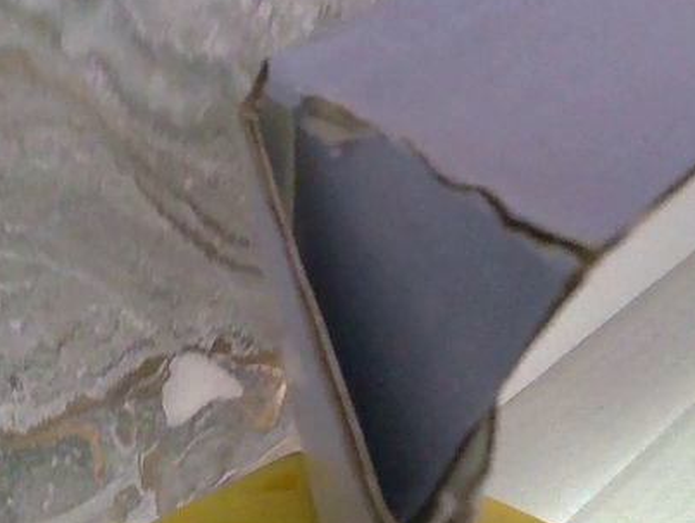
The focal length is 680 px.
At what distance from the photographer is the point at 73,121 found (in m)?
0.159

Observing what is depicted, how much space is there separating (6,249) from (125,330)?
0.112ft

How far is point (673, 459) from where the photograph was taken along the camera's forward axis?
0.177m

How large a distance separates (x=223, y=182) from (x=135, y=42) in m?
0.041

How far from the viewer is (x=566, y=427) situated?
171mm

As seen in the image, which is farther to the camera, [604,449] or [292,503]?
[604,449]

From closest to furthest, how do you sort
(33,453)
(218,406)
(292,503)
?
(292,503)
(33,453)
(218,406)

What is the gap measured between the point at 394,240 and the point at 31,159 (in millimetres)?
125

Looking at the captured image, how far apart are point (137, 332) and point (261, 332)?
34 millimetres

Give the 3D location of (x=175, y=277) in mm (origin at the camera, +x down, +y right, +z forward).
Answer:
(4, -45, 175)

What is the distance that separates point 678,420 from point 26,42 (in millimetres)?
187

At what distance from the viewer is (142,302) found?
0.171 m

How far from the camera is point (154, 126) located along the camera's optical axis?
169 millimetres

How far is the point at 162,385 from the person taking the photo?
0.175 metres

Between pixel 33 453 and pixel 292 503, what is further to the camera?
pixel 33 453

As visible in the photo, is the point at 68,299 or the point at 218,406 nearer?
the point at 68,299

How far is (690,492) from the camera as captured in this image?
0.176 metres

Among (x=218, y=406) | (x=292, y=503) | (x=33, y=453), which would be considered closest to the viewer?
(x=292, y=503)

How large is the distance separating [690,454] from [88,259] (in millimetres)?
161

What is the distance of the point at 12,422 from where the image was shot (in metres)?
0.158

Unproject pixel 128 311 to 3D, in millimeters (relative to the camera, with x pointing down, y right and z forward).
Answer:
(13, -55, 169)

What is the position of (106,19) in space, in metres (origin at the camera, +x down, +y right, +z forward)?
(-0.059, -0.059, 0.161)

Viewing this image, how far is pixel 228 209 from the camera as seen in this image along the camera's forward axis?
18.0 centimetres
